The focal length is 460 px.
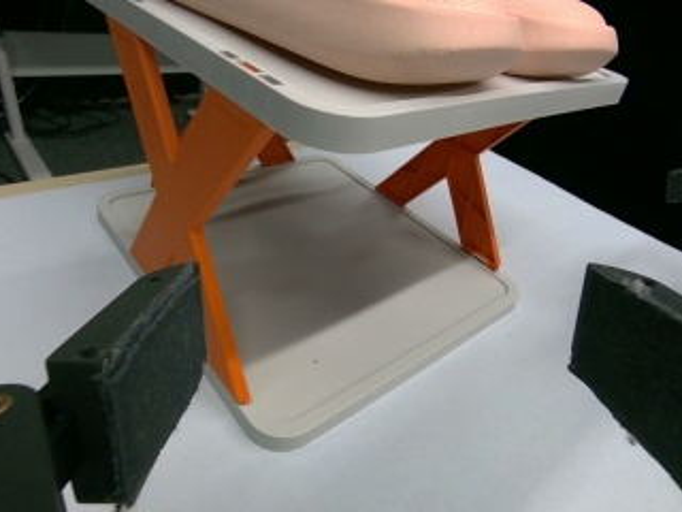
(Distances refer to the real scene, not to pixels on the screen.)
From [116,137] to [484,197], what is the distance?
1.93 meters

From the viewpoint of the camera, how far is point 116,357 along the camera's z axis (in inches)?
2.54

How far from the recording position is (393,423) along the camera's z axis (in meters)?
0.26

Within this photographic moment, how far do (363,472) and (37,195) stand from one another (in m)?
0.33

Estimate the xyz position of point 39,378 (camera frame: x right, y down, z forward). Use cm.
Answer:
(-15.6, 6.4, 24.1)

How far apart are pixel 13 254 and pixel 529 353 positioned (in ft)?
1.18

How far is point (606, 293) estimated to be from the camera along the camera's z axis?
0.09m

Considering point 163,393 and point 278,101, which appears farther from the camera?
point 278,101

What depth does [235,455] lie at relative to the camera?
8.95 inches

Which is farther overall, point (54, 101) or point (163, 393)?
point (54, 101)

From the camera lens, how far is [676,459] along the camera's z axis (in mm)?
73

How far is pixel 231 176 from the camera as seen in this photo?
0.618 feet

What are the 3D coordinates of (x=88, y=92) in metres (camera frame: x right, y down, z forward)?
(-1.145, -0.740, 2.110)

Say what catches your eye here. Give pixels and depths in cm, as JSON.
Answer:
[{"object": "slippers", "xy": [410, 33], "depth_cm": 14.8}]

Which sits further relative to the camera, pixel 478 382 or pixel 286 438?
pixel 478 382

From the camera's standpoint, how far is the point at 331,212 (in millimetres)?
414

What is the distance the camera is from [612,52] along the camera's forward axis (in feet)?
0.71

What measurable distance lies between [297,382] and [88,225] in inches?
8.33
